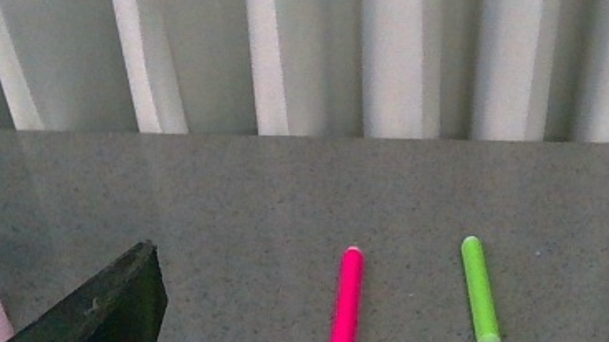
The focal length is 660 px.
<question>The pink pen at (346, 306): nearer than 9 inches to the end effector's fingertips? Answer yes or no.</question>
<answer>no</answer>
